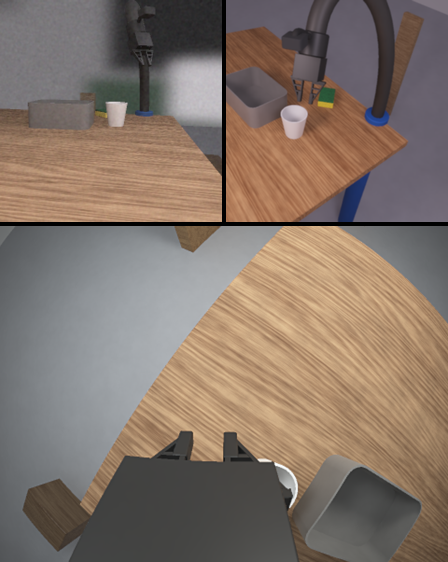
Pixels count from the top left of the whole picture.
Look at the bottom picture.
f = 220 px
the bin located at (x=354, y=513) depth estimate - 0.336 metres.
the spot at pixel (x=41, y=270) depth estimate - 1.416 metres.
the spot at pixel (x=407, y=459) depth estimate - 0.340 metres.
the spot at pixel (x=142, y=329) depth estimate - 1.284 metres.
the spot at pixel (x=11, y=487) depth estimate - 1.256 metres.
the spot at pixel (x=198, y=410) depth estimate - 0.371 metres.
